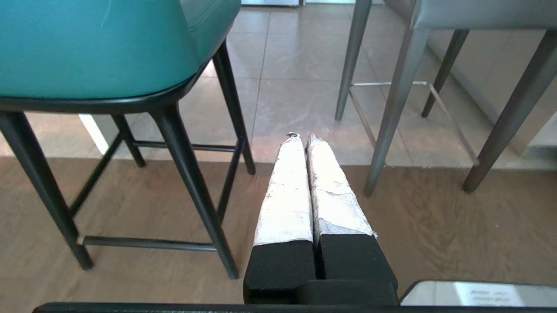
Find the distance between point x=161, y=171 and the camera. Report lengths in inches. The z-distance from the camera to point x=161, y=171 is 40.0 inches.
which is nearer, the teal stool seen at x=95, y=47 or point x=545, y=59 Between point x=545, y=59 and the teal stool seen at x=95, y=47, the nearer to the camera turns out to be the teal stool seen at x=95, y=47.
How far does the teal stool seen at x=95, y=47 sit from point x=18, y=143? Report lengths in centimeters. Straight-line distance, point x=18, y=143 to the teal stool seen at x=95, y=47: 34.0 centimeters.
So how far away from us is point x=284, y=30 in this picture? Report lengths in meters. Point x=284, y=30 sits 1.928 meters from the camera.
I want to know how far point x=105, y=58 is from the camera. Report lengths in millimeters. In this image, the depth of point x=105, y=58 is roughly 306 millimeters.
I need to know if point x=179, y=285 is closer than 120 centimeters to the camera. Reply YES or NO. YES
